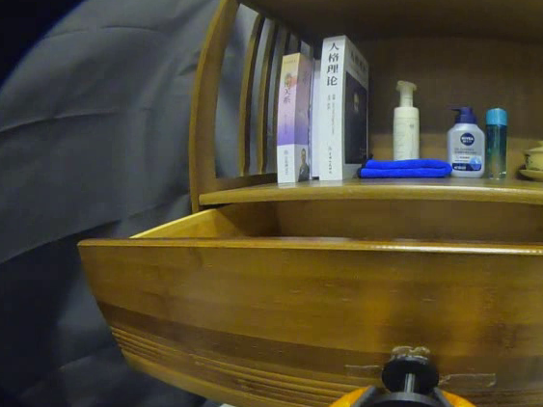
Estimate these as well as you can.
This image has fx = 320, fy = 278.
<question>distance from camera to the folded blue cloth?</question>
<answer>42.0cm</answer>
<question>How far back from the lens is the drawer at x=424, y=306?</question>
<answer>11.7cm</answer>
